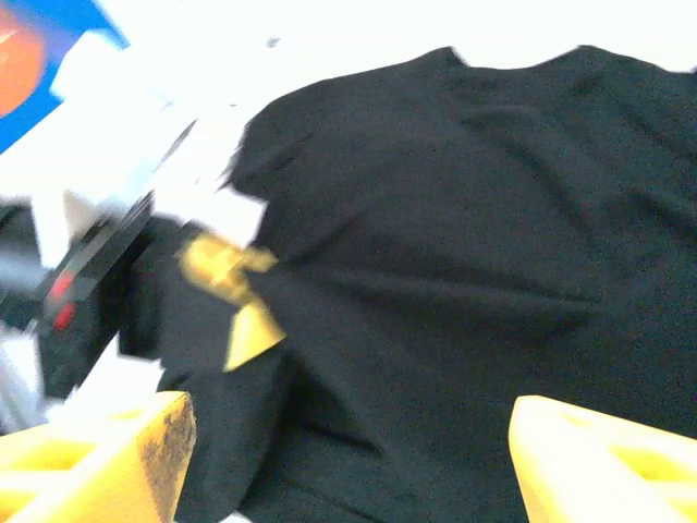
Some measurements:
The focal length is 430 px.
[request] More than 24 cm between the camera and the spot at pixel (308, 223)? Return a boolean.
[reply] true
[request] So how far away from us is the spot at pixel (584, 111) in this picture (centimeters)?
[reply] 42.4 cm
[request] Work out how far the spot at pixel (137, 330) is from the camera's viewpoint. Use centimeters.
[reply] 19.4 cm
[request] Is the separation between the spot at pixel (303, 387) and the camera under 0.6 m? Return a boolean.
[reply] true
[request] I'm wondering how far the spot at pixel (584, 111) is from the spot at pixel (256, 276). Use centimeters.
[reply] 38.7 cm
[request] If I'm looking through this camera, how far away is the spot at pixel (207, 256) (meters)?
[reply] 0.199 m
